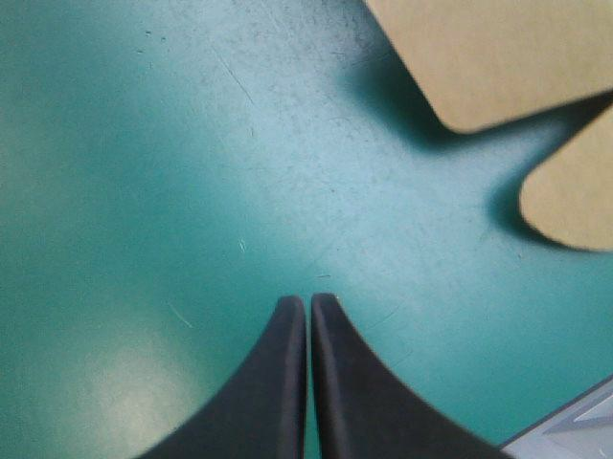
Point x=460, y=209 has a depth from the camera of 0.285 m.
Point x=269, y=212 lies at roughly 0.288 m from the camera.
Point x=197, y=144 lies at roughly 0.295 m from the camera.
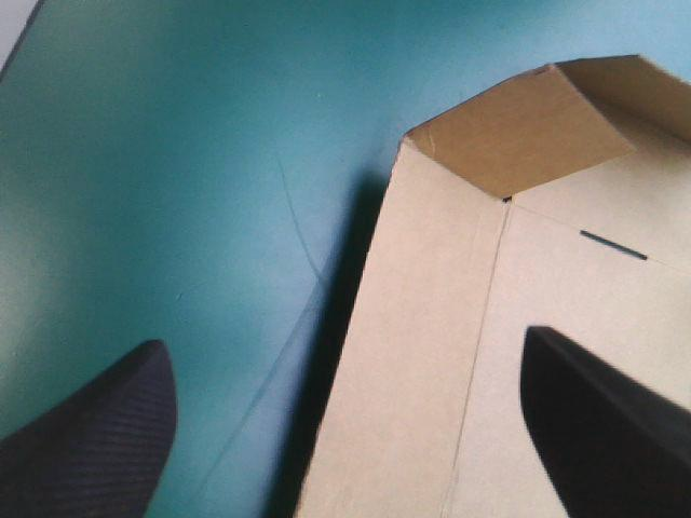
Point x=394, y=471 has a depth from the camera of 0.299 m.
Point x=116, y=163 lies at roughly 0.292 m from the camera.
Point x=423, y=339 lies at roughly 0.320 m from the camera.
